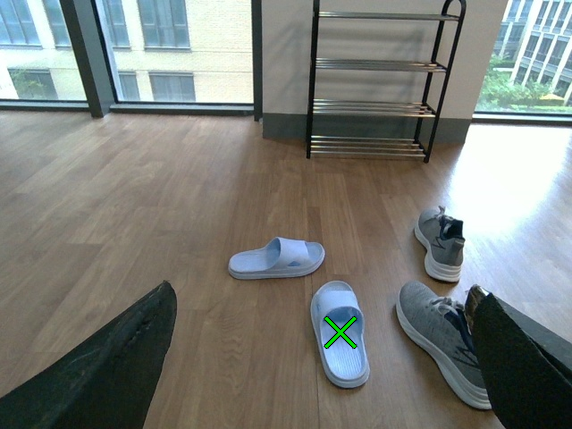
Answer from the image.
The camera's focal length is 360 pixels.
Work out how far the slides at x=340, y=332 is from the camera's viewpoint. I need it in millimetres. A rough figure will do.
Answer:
669
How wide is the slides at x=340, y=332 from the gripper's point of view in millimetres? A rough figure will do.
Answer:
90
